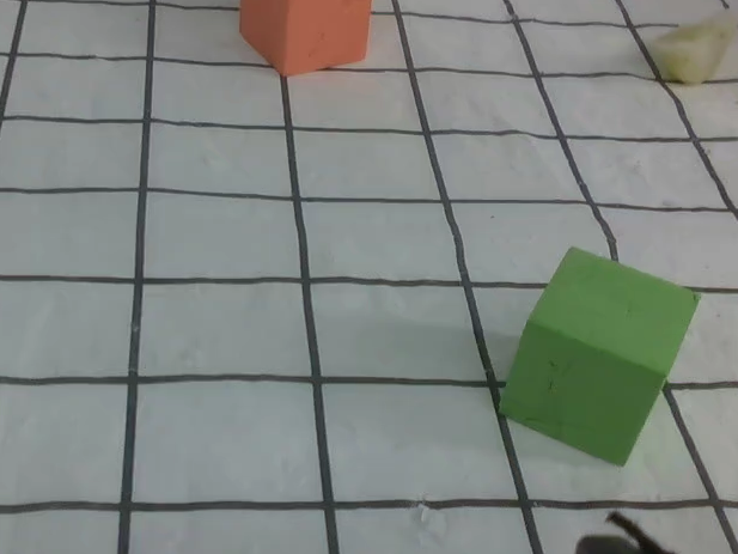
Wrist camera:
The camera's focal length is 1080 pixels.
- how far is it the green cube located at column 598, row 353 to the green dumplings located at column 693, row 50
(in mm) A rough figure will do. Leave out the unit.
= 221
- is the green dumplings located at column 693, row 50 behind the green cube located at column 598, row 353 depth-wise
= yep
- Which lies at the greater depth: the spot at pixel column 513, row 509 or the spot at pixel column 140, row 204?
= spot at pixel column 140, row 204
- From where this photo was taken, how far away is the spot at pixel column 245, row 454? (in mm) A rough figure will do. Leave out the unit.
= 268
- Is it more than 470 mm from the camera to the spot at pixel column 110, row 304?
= nope
